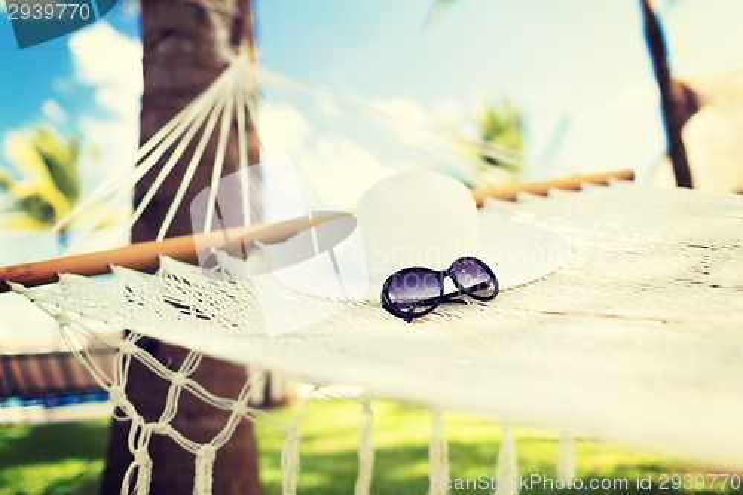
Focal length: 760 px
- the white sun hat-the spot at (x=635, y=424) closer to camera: the spot at (x=635, y=424)
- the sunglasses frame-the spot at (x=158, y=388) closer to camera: the sunglasses frame
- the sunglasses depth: 34.8 inches
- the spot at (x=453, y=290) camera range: 35.8 inches
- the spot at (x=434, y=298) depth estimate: 34.6 inches
